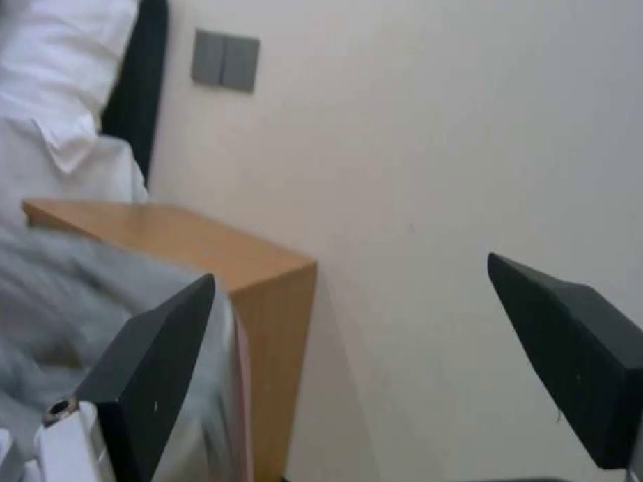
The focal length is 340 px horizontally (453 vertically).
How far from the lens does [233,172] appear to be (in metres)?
0.783

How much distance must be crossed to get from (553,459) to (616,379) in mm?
675

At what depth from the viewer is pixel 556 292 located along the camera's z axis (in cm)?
9.3

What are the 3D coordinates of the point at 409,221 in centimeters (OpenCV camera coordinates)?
(17.0, -2.8, 65.6)

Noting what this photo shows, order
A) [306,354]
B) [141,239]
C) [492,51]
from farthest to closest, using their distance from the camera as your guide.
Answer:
[306,354]
[492,51]
[141,239]

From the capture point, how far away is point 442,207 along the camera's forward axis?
634 mm

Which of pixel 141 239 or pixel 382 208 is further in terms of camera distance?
pixel 382 208

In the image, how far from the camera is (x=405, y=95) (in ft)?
2.128

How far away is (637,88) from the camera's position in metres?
0.527

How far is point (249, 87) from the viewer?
761 mm

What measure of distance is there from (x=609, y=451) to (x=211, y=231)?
677 millimetres

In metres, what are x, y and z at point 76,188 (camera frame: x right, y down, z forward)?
(-0.487, -0.079, 0.673)

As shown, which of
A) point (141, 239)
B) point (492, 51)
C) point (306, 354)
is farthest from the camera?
point (306, 354)

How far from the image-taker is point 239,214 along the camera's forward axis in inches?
30.80

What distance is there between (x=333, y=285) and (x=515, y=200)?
0.362 m

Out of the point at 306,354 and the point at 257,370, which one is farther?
the point at 306,354

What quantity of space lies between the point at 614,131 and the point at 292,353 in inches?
24.72

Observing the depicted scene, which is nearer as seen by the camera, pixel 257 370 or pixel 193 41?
pixel 257 370

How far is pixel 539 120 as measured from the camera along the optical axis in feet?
1.886

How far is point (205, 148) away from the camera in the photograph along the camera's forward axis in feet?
2.649

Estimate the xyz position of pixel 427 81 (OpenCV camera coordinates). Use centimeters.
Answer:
(19.9, -22.6, 63.4)

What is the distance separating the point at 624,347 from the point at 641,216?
2.099ft

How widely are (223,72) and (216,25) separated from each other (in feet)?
0.284
